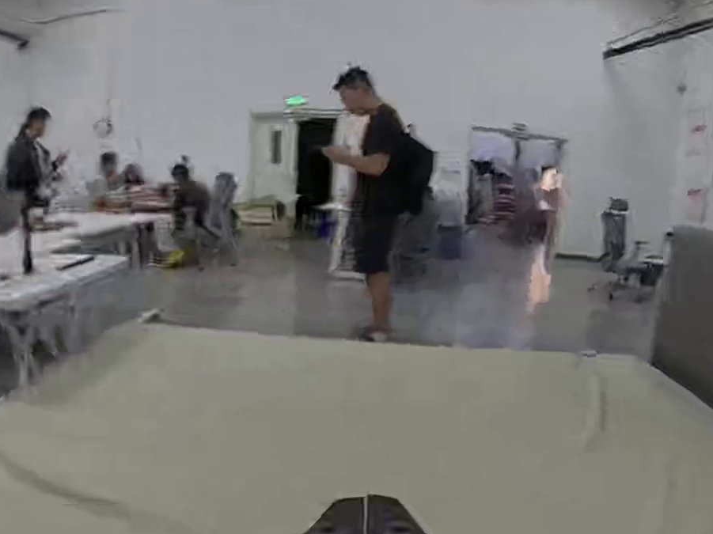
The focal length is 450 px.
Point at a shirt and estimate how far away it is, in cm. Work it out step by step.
Pixel: (383, 134)
Opposite edges: (376, 215), (385, 103)
Apparent span = sqrt((385 - 376)^2 + (215 - 103)^2) = 112 px
Real span: about 61.5 cm
Distance from the camera = focal length * real span / apparent span = 450 * 61.5 / 112 = 247.1 cm
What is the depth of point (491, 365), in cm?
138.4
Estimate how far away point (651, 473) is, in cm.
79.7
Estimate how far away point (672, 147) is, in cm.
664.8
